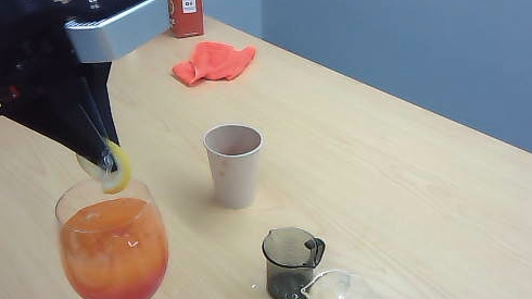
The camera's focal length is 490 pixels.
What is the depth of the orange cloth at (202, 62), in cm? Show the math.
Actual size ≈ 17.5 cm
Opposite edges: (173, 66), (255, 55)
Size in the image = √((255 − 173)² + (66 − 55)²) = 83 px
Distance = focal length × actual size ÷ size in the image = 490 × 17.5 ÷ 83 = 103.3 cm
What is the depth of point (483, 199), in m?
0.685
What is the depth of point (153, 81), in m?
0.963
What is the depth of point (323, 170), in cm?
73.5
